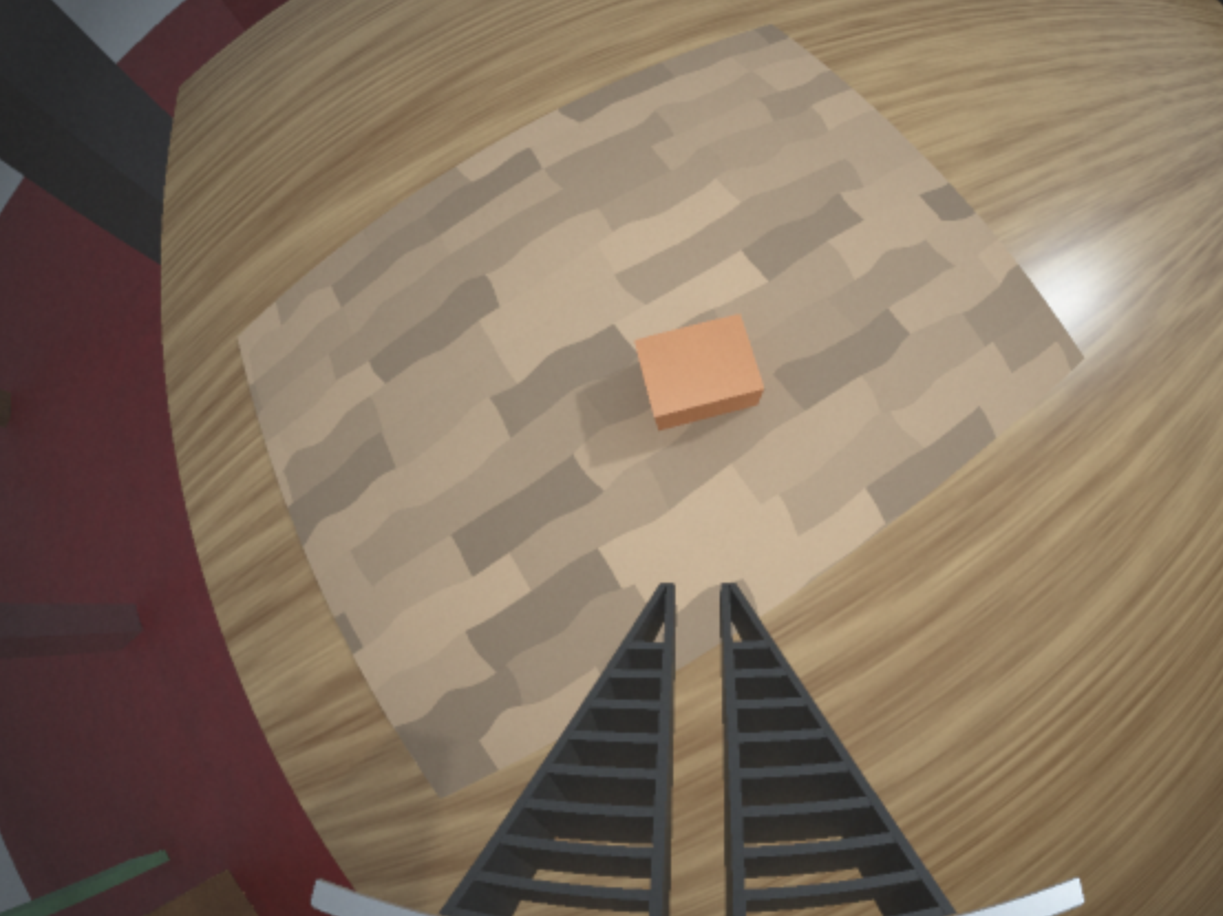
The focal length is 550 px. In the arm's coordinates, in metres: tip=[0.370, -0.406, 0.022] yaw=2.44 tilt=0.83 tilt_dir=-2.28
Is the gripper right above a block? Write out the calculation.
Block: at (698, 371)
Spot straight below the gripper: (696, 577)
Error right in the image ≈ 0.002 m
Error up in the image ≈ 0.076 m
Image right, in the arm's axes = (cos(yaw), sin(yaw)) = (cos(2.44), sin(2.44)) = (-0.764, 0.645)
Image up, in the arm's axes = (-sin(yaw), cos(yaw)) = (-0.645, -0.764)
Move = error right × image right + error up × image up = 0.002 × (-0.764, 0.645) + 0.076 × (-0.645, -0.764) = (-0.051, -0.057) m
New position = tip + move = (0.370, -0.406) + (-0.051, -0.057) = (0.319, -0.463) m
Distance to move = √((-0.051)² + (-0.057)²) = 0.076 m
Lined up (within 0.02 m)? 0.076 ≥ 0.02, so no
